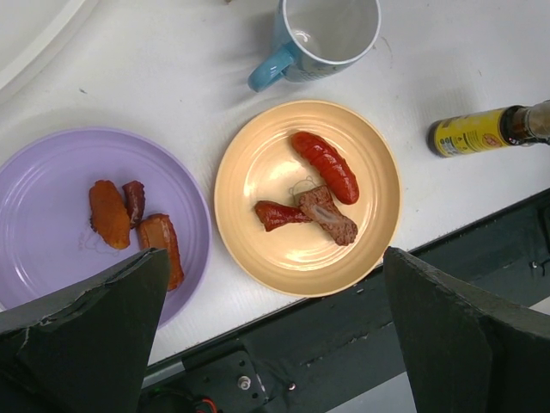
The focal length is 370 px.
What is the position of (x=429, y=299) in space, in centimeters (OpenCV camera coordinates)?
(4.3, 2.6, 10.3)

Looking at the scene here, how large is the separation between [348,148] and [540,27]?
309mm

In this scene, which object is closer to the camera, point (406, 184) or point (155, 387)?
point (155, 387)

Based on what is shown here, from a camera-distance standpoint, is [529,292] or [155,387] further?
[529,292]

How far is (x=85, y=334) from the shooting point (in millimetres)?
88

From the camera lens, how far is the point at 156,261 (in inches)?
5.36

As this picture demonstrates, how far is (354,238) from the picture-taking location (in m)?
0.401

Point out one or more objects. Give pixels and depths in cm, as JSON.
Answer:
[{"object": "purple plate", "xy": [38, 215], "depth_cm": 33.8}]

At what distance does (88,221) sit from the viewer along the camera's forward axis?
0.351m

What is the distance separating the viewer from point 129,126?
14.14 inches

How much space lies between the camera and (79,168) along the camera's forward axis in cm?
34.4

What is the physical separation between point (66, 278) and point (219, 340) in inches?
6.48

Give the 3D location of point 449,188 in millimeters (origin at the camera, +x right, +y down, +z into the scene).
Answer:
(210, -22, 445)

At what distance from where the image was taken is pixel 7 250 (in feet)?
1.079

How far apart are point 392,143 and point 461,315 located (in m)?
0.365

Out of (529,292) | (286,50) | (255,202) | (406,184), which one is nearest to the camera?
(286,50)

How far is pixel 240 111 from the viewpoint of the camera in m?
0.382

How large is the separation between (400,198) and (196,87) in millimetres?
240
